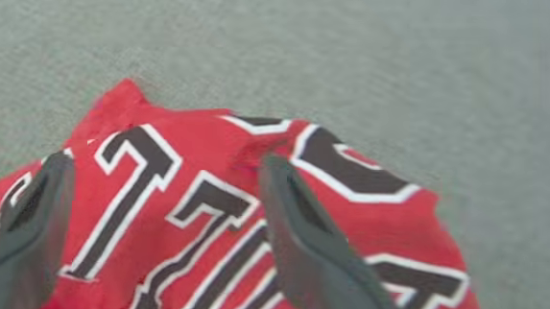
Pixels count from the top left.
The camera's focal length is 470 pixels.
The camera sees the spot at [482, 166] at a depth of 0.239 metres.
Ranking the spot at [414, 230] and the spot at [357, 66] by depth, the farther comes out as the spot at [357, 66].
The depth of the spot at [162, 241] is 0.151 metres.
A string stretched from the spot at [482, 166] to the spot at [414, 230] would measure 0.106 metres.
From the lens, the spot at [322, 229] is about 0.088 metres away.
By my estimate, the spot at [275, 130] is 0.161 metres from the camera.
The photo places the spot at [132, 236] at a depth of 0.147 metres.
